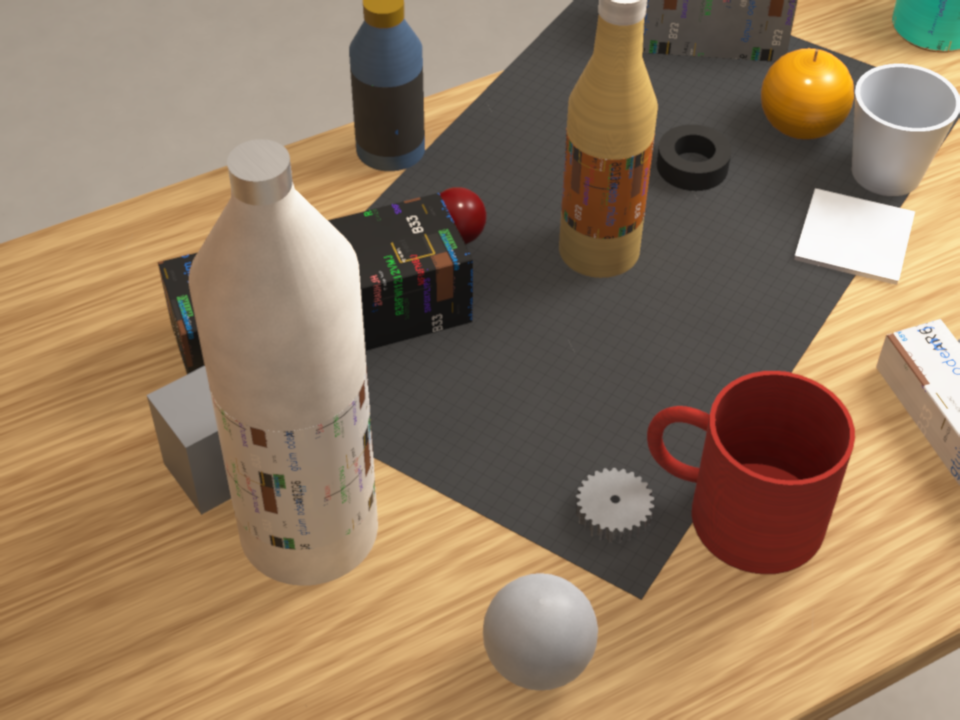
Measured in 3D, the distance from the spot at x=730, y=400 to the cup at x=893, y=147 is 30.5 cm.
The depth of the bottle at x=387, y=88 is 112.0 cm.
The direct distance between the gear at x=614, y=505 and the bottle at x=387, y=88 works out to 36.5 cm.
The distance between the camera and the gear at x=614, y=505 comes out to 96.3 cm.
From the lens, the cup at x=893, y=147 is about 112.3 cm away.
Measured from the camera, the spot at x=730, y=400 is 93.1 cm away.
